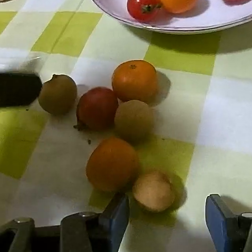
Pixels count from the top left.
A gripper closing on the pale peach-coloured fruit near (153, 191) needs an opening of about 2 centimetres.
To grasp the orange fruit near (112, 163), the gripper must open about 3 centimetres.
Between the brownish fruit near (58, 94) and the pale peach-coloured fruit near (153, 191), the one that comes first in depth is the pale peach-coloured fruit.
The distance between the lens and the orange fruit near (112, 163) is 17 centimetres.
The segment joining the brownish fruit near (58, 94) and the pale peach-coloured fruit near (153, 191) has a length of 10 centimetres.
